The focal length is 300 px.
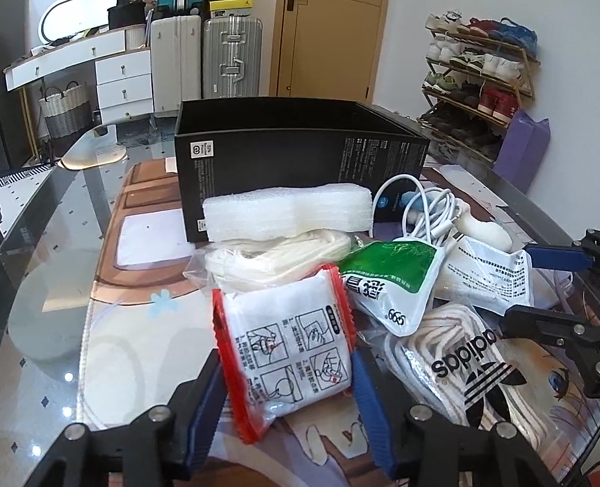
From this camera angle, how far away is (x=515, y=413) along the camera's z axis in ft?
0.30

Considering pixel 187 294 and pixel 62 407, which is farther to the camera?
pixel 187 294

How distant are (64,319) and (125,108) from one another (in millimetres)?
1867

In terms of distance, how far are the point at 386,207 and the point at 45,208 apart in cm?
33.4

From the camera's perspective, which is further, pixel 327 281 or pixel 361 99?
pixel 361 99

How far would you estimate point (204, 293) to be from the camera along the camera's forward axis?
16.2cm

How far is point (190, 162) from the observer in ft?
0.53

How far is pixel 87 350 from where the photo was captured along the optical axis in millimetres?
120

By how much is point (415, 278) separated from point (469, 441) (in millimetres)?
86

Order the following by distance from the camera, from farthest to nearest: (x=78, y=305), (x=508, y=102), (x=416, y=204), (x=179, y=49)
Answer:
(x=179, y=49) → (x=508, y=102) → (x=416, y=204) → (x=78, y=305)

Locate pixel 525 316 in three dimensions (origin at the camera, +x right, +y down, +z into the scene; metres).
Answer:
(0.131, 0.038, 0.133)

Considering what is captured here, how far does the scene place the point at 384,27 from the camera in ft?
6.81

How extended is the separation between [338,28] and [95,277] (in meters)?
2.63

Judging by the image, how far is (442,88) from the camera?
1.47 m

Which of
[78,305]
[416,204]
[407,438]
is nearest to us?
[407,438]

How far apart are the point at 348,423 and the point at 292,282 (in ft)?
0.23

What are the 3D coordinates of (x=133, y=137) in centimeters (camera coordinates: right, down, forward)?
(-24.8, -16.8, 38.5)

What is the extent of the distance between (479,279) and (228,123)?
247 millimetres

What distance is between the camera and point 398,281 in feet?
0.44

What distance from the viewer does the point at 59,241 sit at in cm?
19.1

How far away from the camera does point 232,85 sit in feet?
5.35

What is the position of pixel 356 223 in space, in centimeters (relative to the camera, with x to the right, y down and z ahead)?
(3.2, -1.2, 16.8)

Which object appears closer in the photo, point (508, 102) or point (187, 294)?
point (187, 294)
